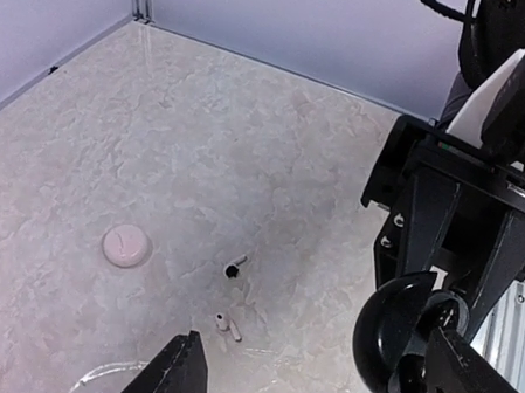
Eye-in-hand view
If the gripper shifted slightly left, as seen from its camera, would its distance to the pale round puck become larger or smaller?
smaller
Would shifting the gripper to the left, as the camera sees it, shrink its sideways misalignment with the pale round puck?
yes
